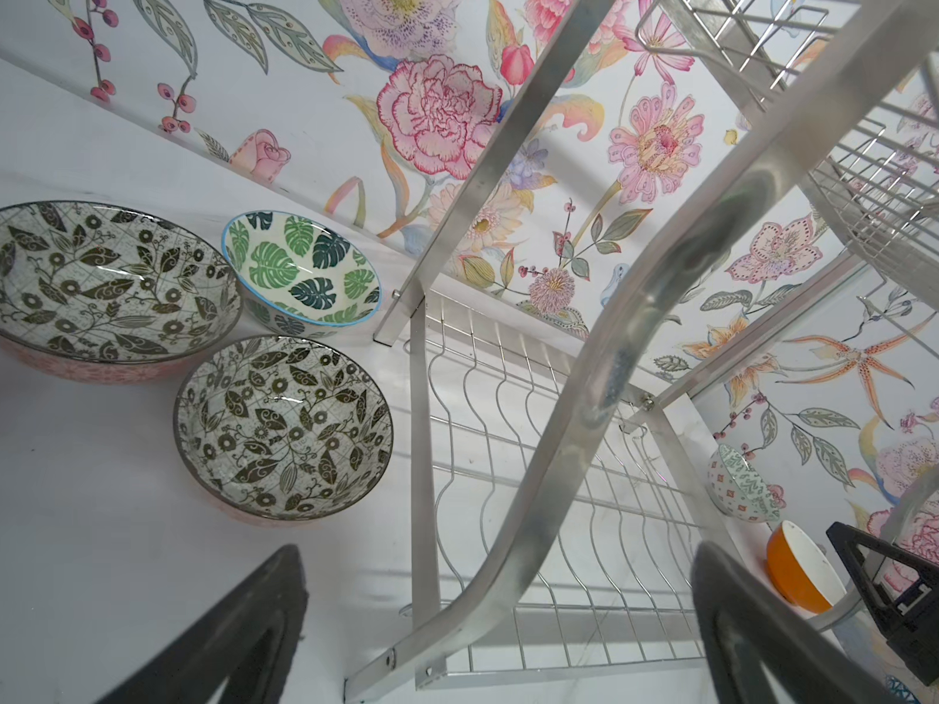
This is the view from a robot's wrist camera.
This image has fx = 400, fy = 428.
The in-plane displacement between the gripper axis and the floral bowl near (104,291) amounts to 25.3 cm to the left and 0.1 cm up.
For the fingertips to be even with the floral bowl near (104,291), the arm must advance 17.7 cm.
